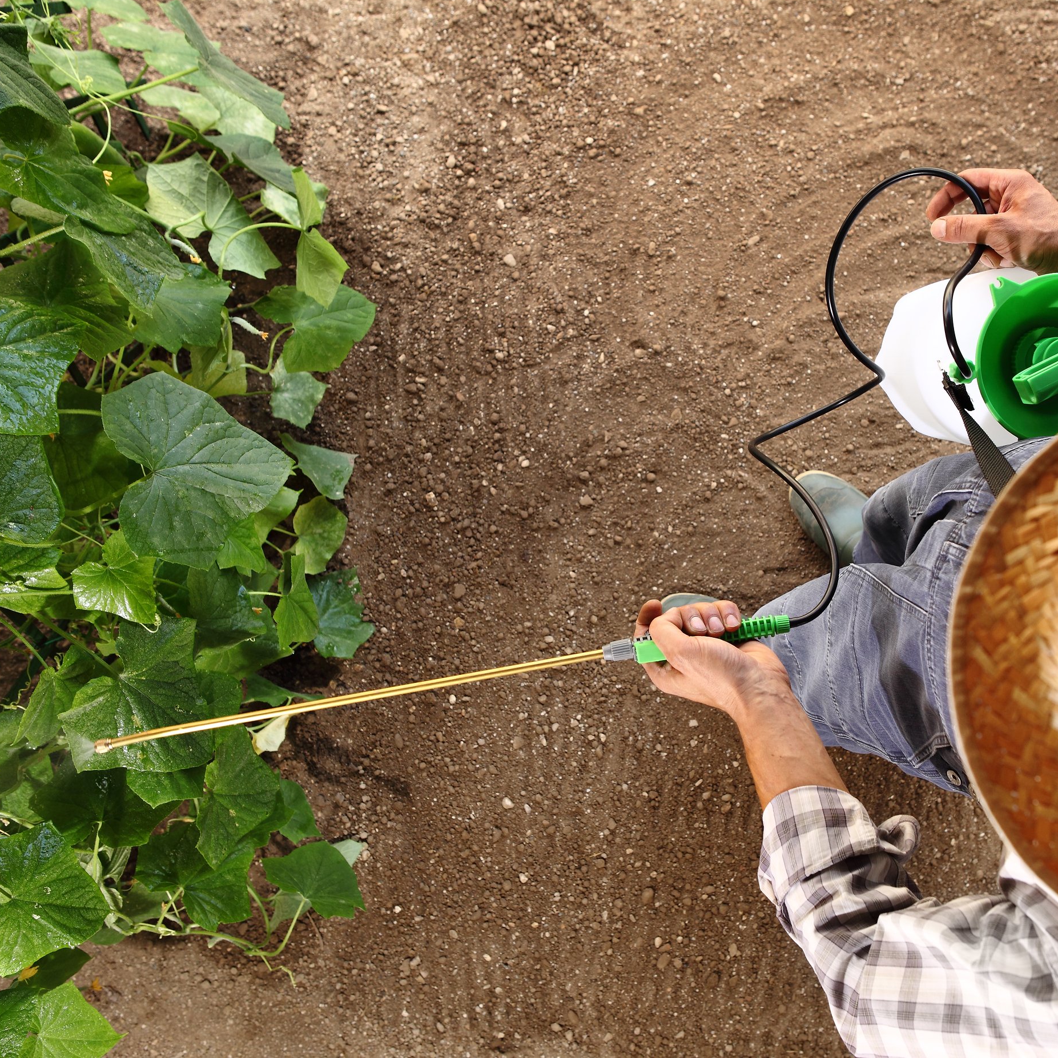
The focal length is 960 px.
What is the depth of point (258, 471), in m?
0.920
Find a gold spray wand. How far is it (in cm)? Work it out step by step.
Location: (344, 700)
Endpoints: (95, 743), (603, 652)
Apparent size = sqrt((603 - 95)^2 + (743 - 652)^2) = 516 px
True size ≈ 46.1 cm
Depth = focal length * true size / apparent size = 960 * 46.1 / 516 = 85.8 cm
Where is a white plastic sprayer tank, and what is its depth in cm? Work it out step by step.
Location: (933, 357)
Endpoints: (925, 435), (969, 275)
Apparent size = sqrt((969 - 925)^2 + (435 - 275)^2) = 166 px
True size ≈ 17.6 cm
Depth = focal length * true size / apparent size = 960 * 17.6 / 166 = 101.8 cm
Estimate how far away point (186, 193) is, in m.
1.136
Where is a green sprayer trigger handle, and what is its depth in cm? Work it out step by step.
Location: (731, 636)
Endpoints: (605, 656), (789, 624)
Apparent size = sqrt((789 - 605)^2 + (656 - 624)^2) = 187 px
True size ≈ 18.0 cm
Depth = focal length * true size / apparent size = 960 * 18.0 / 187 = 92.4 cm
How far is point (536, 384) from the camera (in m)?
1.340
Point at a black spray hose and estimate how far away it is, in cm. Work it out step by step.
Location: (867, 363)
Endpoints: (790, 622), (937, 171)
Apparent size = sqrt((937 - 790)^2 + (622 - 171)^2) = 474 px
True size ≈ 47.9 cm
Depth = focal length * true size / apparent size = 960 * 47.9 / 474 = 97.0 cm
